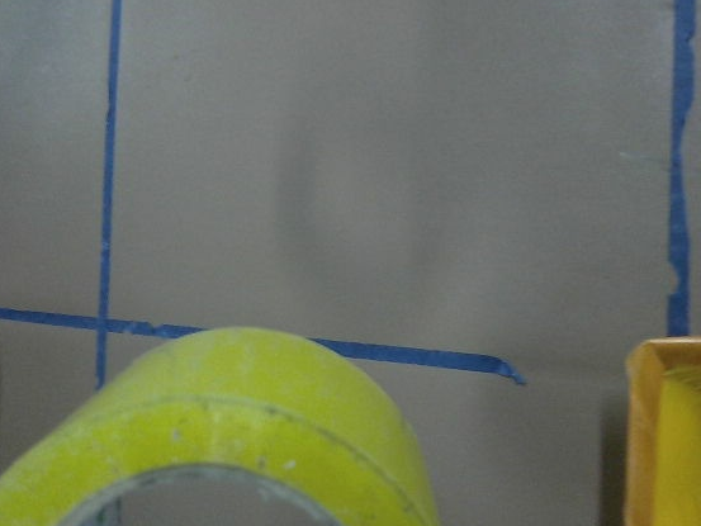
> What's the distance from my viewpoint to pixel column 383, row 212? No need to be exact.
0.37 meters
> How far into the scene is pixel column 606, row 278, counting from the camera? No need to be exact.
0.31 meters
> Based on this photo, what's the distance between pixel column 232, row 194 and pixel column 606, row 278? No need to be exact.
0.25 meters
